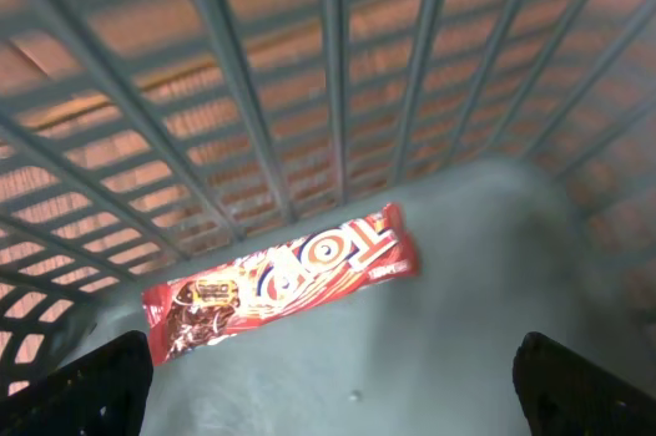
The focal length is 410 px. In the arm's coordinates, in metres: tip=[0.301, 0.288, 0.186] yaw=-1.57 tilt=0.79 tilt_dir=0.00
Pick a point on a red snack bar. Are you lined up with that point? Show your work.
Red snack bar: at (203, 307)
Going straight down, the gripper lands at: (327, 353)
Gap right in the image ≈ -0.075 m
Gap up in the image ≈ 0.026 m
Image right, in the arm's axes = (cos(yaw), sin(yaw)) = (cos(-1.57), sin(-1.57)) = (0.001, -1.000)
Image up, in the arm's axes = (-sin(yaw), cos(yaw)) = (1.000, 0.001)
Move = gap right × image right + gap up × image up = -0.075 × (0.001, -1.000) + 0.026 × (1.000, 0.001) = (0.026, 0.075) m
Goal = tip + move = (0.301, 0.288) + (0.026, 0.075) = (0.327, 0.363) m
Distance to move = √(0.026² + 0.075²) = 0.079 m
Lined up (within 0.02 m)? 0.079 ≥ 0.02, so no
